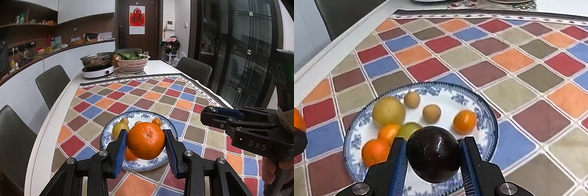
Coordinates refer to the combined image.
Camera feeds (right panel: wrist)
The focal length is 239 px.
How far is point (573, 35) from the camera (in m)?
0.508
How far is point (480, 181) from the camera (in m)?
0.083
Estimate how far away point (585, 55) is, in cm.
43.4
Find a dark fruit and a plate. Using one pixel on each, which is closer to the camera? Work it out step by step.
Dark fruit: at (434, 155), depth ~ 10.7 cm
Plate: at (484, 123), depth ~ 32.1 cm
Comparison: 10.7 < 32.1
Closer to the camera: dark fruit
